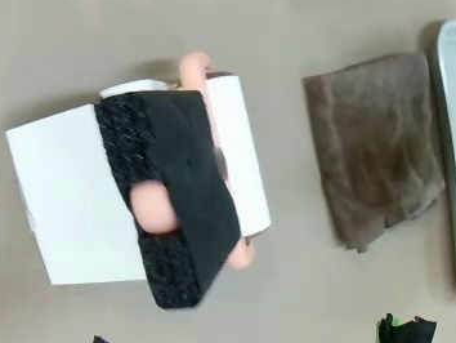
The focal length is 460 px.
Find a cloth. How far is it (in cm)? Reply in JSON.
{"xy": [371, 112], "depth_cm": 41.9}
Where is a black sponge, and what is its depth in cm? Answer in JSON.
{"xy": [156, 136], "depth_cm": 15.7}
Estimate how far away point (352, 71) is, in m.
0.40
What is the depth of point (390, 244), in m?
0.47
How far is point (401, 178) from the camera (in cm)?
44.8
